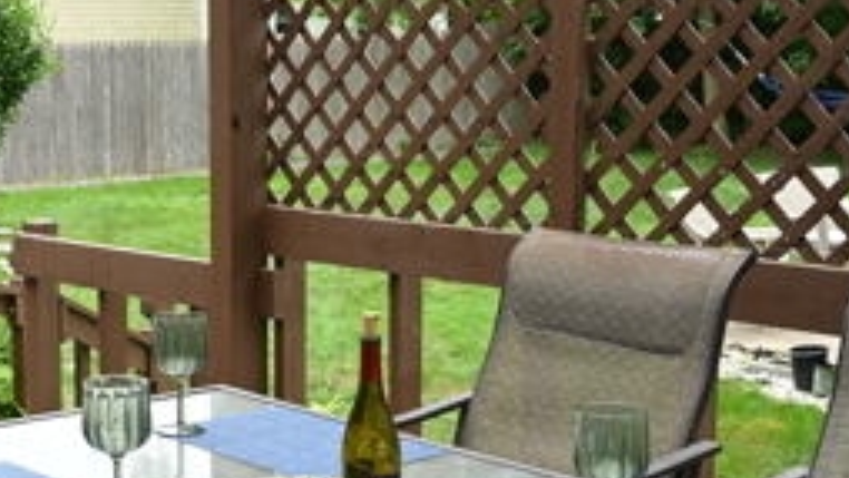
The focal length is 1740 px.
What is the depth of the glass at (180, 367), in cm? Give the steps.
Edges: (180, 306), (180, 437)
Physical size ≈ 23.3 cm
Size in pixels = 437 - 306 = 131 px
Distance from the camera = focal length * physical size / size in pixels = 1740 * 23.3 / 131 = 309.5 cm
